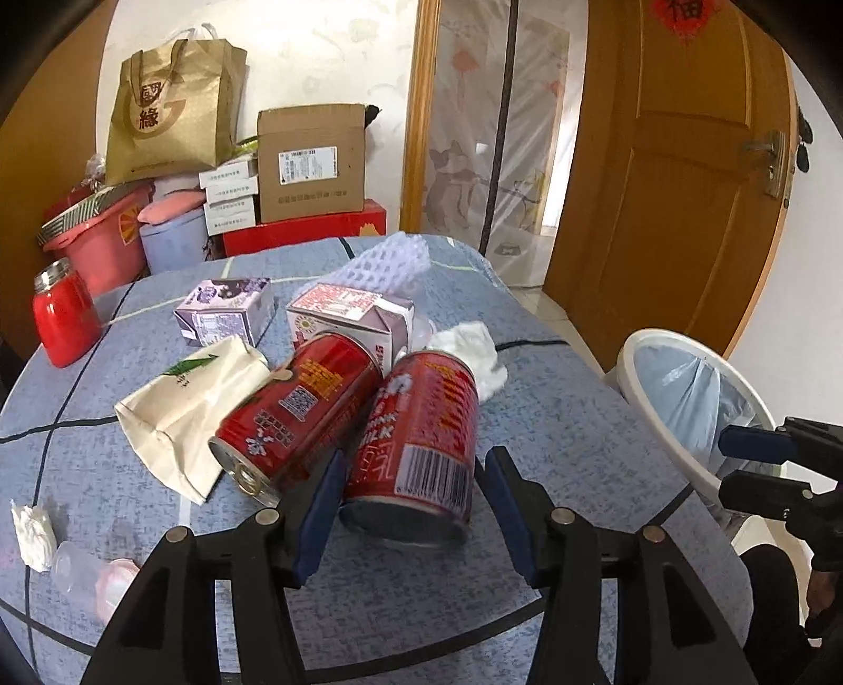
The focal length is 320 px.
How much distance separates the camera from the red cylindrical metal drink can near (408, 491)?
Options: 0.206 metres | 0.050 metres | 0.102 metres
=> 0.102 metres
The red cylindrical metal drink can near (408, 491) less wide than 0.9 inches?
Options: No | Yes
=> No
